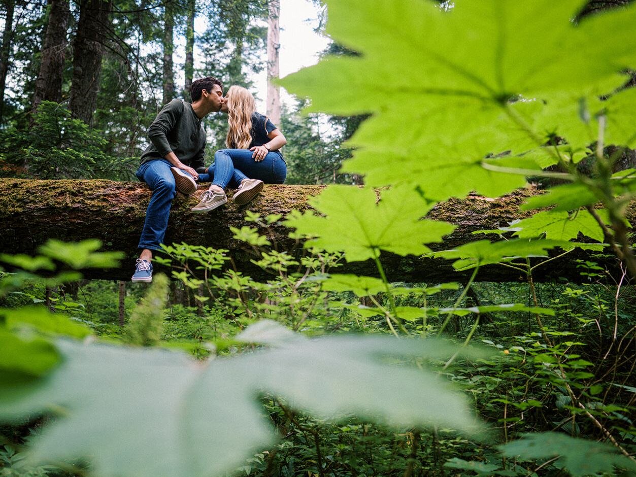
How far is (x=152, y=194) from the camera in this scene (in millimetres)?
3084

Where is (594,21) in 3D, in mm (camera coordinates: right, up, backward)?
(311, 245, -408)

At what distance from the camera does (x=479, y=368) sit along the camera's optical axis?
7.16 feet

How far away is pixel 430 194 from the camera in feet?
2.18

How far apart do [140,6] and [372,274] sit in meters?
7.99

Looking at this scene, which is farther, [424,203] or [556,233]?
[556,233]

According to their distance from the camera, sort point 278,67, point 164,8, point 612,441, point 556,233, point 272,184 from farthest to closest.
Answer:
1. point 278,67
2. point 164,8
3. point 272,184
4. point 612,441
5. point 556,233

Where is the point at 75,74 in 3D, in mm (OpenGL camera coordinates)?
(-4088, 2768, -5791)

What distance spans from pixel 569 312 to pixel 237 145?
3600 mm

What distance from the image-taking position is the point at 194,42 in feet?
38.8

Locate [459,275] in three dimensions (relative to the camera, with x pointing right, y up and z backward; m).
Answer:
(1.26, -0.33, -3.16)

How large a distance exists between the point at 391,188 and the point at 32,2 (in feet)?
32.8

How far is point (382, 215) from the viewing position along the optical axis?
2.35 ft

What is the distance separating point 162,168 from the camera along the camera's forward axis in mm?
3229

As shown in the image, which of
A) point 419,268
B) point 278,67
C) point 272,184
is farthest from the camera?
point 278,67

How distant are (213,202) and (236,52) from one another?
28.1 feet

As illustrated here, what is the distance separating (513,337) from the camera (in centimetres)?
214

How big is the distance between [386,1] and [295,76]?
13cm

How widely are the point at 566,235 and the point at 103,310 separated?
8.84 metres

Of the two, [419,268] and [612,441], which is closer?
[612,441]

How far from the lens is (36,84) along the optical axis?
617 cm

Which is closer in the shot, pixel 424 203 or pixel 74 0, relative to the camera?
pixel 424 203

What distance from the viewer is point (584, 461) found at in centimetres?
64
